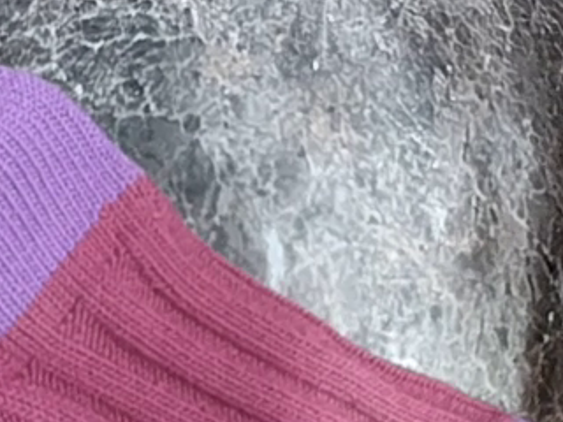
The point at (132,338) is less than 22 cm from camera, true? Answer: Yes.
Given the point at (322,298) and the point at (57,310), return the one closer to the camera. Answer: The point at (57,310).
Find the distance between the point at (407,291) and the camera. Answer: Approx. 11.5 cm.
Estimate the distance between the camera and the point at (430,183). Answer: Approx. 12.0 cm.
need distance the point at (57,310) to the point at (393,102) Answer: Approx. 7.6 cm.
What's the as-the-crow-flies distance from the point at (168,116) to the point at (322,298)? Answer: Approx. 4.4 cm.
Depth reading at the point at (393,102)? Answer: Approx. 12.1 cm.
